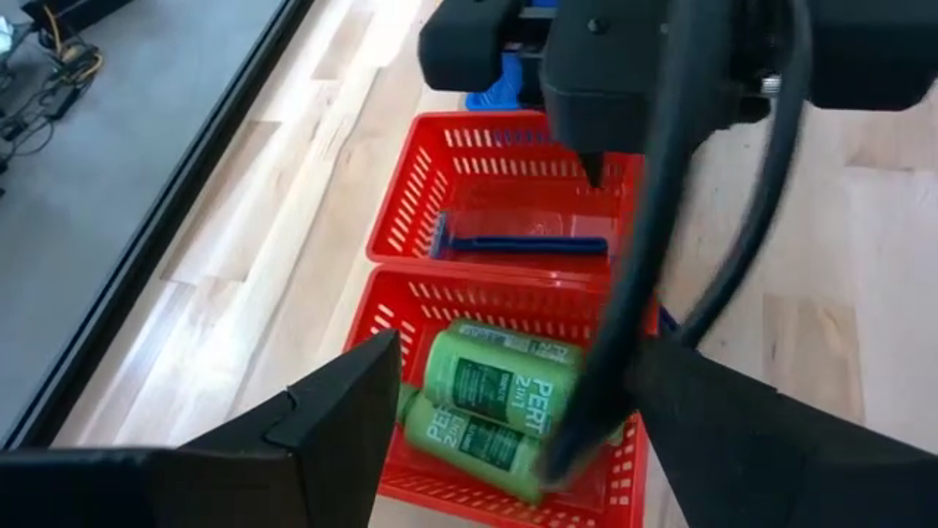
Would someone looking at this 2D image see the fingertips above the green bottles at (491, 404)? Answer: yes
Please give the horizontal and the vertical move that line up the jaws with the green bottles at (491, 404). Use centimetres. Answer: 0.2 left / 8.1 down
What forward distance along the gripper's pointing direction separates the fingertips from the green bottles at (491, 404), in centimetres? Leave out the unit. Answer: 9.2
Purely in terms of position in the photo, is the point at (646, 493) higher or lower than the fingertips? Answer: lower
